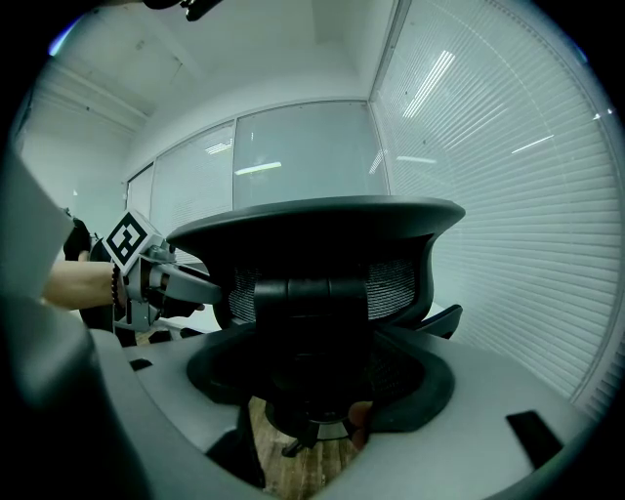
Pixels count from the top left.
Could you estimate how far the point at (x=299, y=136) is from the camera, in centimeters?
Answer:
Close to 104.5 cm.
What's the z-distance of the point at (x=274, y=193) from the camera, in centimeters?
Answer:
I'd say 107.7 cm.
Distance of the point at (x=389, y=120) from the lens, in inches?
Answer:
Maybe 31.2 in.
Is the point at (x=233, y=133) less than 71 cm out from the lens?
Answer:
No.
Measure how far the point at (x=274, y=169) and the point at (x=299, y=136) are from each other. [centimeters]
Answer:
Estimated: 35.9 cm.
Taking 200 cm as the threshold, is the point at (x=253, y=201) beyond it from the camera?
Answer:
No.
